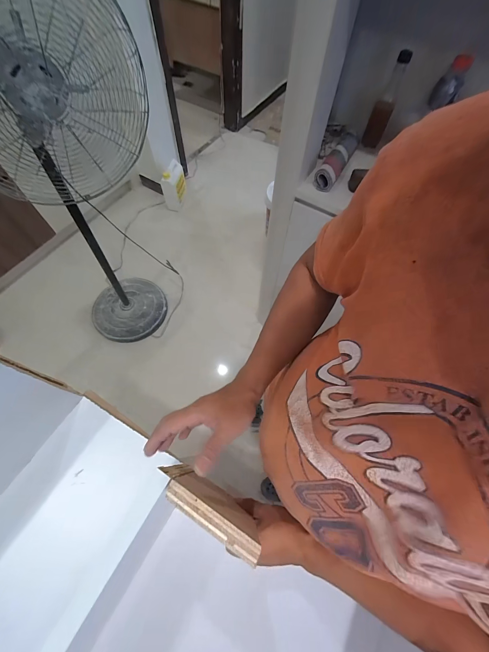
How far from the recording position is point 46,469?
48.9cm

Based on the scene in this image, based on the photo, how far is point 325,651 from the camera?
396mm

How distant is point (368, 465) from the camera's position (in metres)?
0.25

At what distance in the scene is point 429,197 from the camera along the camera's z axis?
18.2 cm

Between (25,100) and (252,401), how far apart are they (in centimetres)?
92.1

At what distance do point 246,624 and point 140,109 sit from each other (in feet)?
4.03

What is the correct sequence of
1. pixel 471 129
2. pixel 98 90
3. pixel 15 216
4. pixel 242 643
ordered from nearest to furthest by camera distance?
pixel 471 129 < pixel 242 643 < pixel 98 90 < pixel 15 216

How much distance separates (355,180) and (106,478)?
35.49 inches

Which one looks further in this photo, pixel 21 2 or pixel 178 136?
pixel 178 136

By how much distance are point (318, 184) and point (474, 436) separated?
2.381ft

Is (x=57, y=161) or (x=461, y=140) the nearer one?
(x=461, y=140)

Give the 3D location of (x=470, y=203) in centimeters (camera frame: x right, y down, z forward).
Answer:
(14.1, -7.7, 16.6)

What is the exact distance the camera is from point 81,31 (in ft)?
2.14

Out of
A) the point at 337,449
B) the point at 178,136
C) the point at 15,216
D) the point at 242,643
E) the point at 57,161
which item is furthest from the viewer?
the point at 178,136

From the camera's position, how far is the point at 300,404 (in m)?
0.32

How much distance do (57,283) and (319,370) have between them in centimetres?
184.8

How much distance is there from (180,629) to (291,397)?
41.2 centimetres

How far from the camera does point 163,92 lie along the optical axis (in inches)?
67.72

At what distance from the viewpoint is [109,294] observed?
5.016ft

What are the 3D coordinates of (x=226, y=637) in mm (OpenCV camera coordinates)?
(-28, 484, 412)

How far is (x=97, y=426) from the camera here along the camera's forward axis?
51.6 centimetres

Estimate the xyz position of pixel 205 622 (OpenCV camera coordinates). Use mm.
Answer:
(-61, 465, 417)

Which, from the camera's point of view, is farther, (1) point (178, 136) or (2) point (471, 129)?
(1) point (178, 136)
